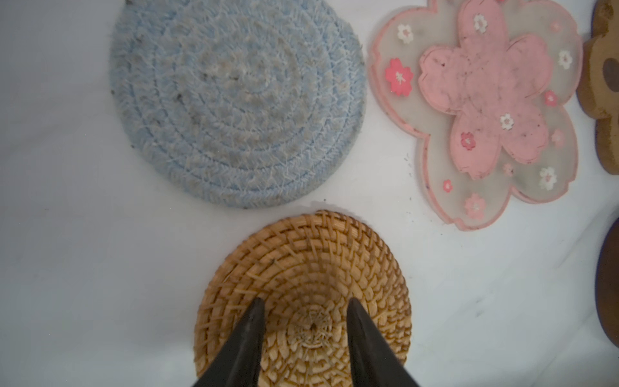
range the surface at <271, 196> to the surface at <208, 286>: 4.6cm
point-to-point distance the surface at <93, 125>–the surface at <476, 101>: 19.1cm
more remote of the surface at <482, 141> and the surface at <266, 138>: the surface at <482, 141>
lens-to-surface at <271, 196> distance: 10.1cm
